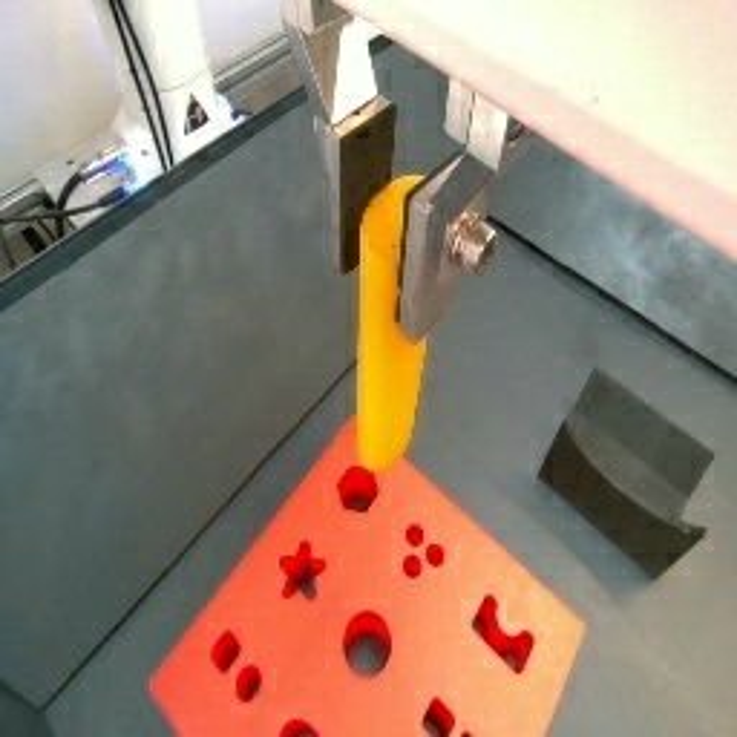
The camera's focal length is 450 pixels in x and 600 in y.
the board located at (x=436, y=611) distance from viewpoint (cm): 34
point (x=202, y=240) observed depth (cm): 42
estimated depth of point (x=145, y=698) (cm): 36
